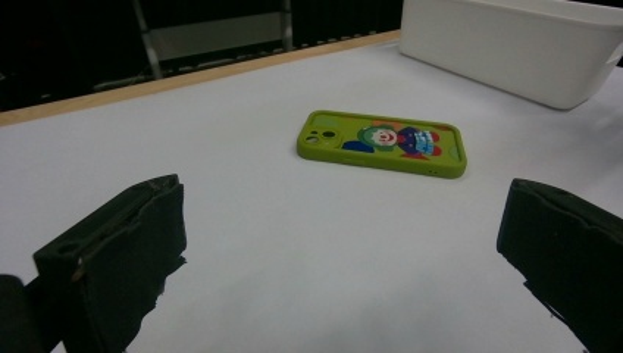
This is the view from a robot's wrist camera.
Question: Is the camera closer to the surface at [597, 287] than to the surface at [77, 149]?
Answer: yes

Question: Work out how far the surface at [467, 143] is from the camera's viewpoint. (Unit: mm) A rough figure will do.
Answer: 316 mm

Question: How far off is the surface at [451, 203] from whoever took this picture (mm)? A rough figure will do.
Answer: 250 mm

